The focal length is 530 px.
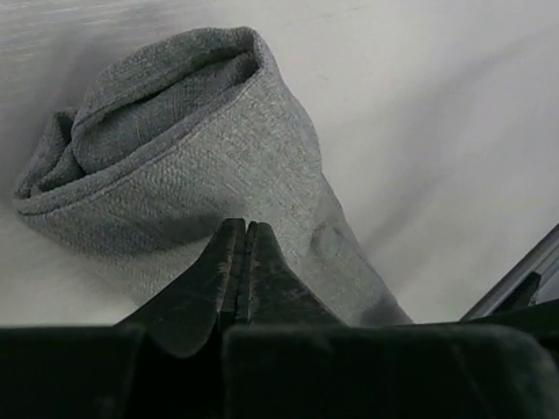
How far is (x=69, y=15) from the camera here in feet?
0.460

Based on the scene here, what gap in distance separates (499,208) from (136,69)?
41.6 cm

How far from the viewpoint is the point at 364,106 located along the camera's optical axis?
259mm

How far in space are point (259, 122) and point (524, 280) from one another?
574 millimetres

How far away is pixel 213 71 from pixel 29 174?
0.054m

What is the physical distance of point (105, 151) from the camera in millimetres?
130

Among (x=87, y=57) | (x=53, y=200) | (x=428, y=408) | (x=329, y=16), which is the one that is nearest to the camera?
(x=428, y=408)

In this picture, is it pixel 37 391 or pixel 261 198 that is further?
pixel 261 198

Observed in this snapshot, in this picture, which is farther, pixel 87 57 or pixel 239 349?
pixel 87 57

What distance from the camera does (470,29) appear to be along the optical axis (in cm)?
30.5

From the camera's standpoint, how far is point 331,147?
25.3 cm

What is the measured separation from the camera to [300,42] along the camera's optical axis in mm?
209

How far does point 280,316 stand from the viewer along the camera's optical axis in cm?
8.2

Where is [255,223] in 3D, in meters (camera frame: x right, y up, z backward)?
(-0.006, -0.003, -0.140)

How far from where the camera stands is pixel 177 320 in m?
0.080

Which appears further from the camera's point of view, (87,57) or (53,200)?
(87,57)

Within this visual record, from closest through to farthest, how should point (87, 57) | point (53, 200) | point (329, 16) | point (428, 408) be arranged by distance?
1. point (428, 408)
2. point (53, 200)
3. point (87, 57)
4. point (329, 16)

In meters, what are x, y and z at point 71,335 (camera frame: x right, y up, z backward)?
(-0.013, -0.008, -0.034)

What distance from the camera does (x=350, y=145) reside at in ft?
0.865

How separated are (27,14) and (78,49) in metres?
0.017

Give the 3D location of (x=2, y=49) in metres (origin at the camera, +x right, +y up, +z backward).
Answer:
(-0.072, 0.041, -0.132)

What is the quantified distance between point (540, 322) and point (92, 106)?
0.677 ft

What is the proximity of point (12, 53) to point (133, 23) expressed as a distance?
36 mm
